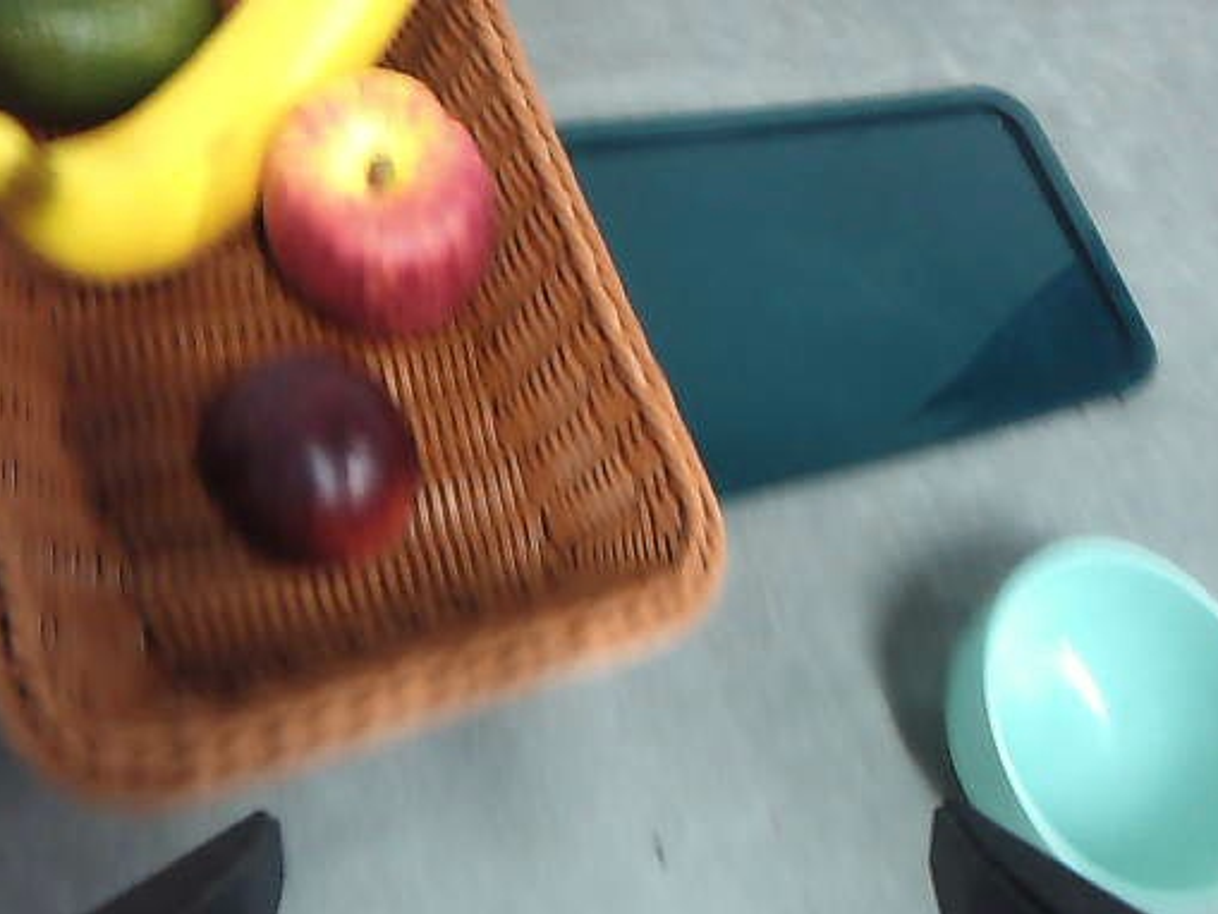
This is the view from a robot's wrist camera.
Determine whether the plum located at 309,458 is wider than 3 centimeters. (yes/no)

yes

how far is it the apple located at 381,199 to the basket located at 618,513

11.5 centimeters

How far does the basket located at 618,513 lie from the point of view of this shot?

34.2 centimeters

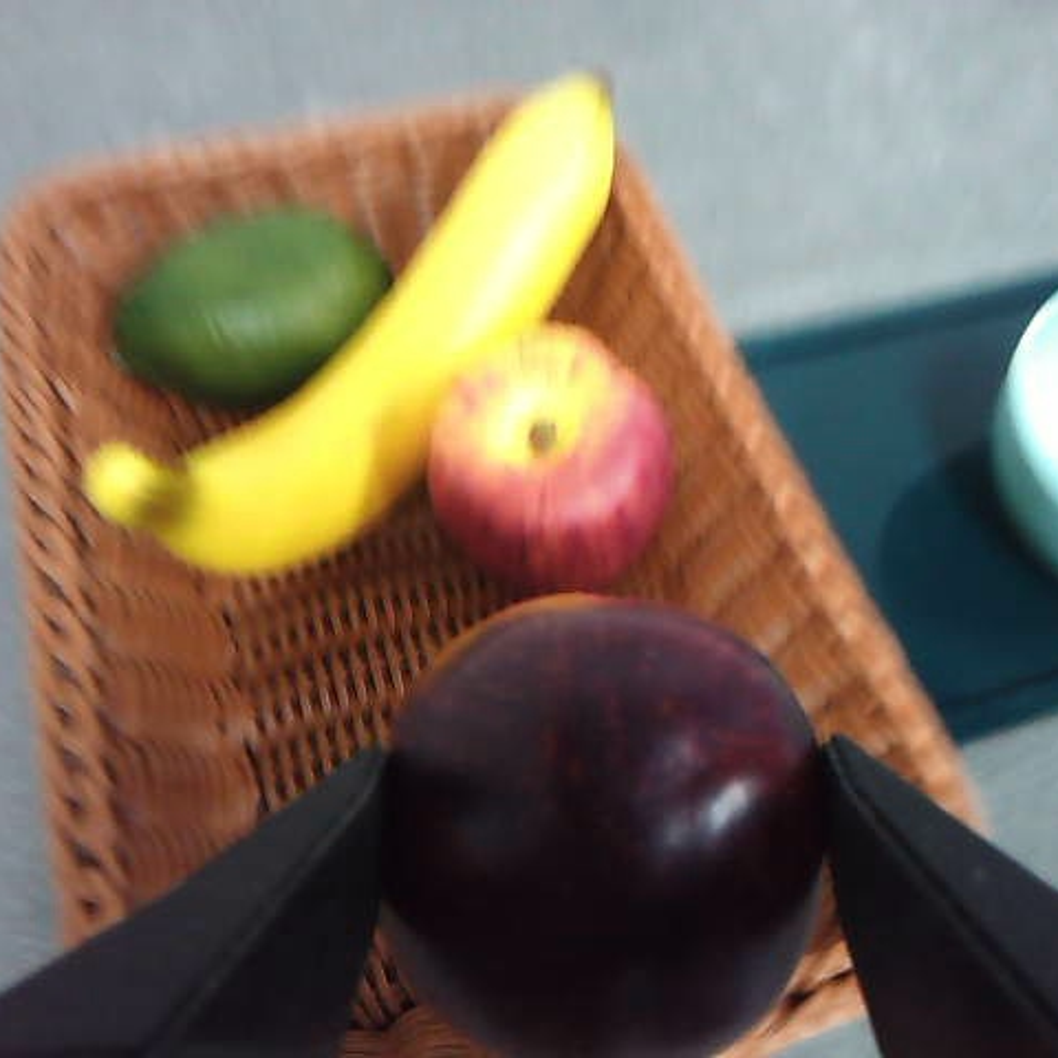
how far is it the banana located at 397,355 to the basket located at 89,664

11.8 centimeters

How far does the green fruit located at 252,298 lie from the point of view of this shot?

29.5 centimeters

